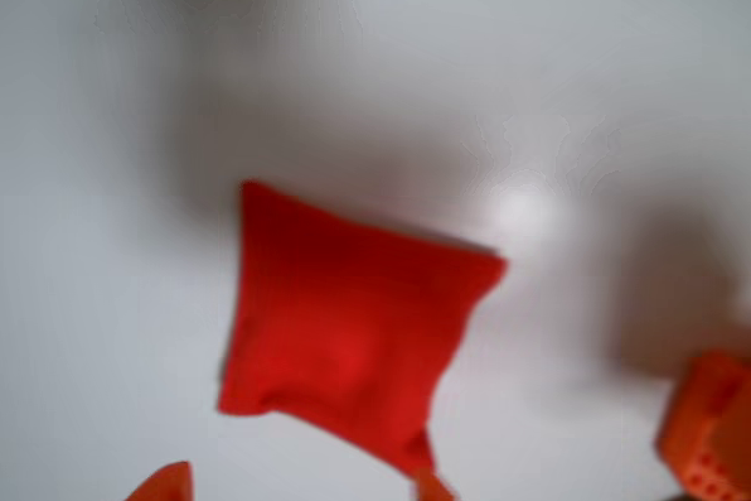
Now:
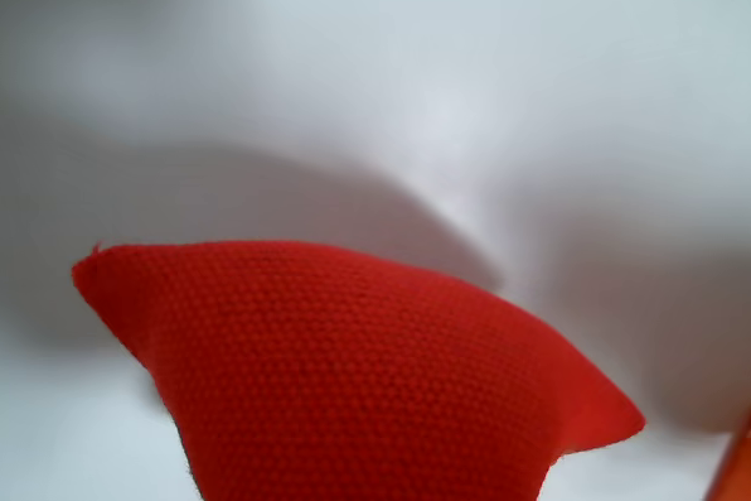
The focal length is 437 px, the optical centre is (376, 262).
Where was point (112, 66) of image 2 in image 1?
[238, 58]
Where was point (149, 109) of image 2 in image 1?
[257, 87]
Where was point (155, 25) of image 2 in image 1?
[268, 33]
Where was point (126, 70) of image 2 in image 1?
[247, 61]
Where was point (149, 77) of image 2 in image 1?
[260, 67]
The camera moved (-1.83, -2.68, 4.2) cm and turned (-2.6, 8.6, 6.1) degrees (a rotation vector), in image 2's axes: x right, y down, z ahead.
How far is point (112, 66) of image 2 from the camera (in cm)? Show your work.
Same point in image 1: (238, 58)
Lens distortion: small
With the camera's turn undone = (238, 58) rotated by (2.6, -8.6, -6.1) degrees = (133, 40)
Disparity in y = 40 - 66 = -26 px
Pixels from centre = 40 - 262 = -222 px
Depth = (focal length * move down - pixels from centre * move ahead) / disparity = (437 * (-2.68) - (-222) * 4.2) / (-26) = (-1171.16 - (-932.4)) / (-26) = -238.76 / (-26) = 9.2 cm
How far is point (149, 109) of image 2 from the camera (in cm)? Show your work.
Same point in image 1: (257, 87)
Lens distortion: small
With the camera's turn undone = (257, 87) rotated by (2.6, -8.6, -6.1) degrees = (159, 71)
Disparity in y = 71 - 109 = -38 px
Pixels from centre = 71 - 262 = -191 px
Depth = (focal length * move down - pixels from centre * move ahead) / disparity = (437 * (-2.68) - (-191) * 4.2) / (-38) = (-1171.16 - (-802.2)) / (-38) = -368.96 / (-38) = 9.7 cm
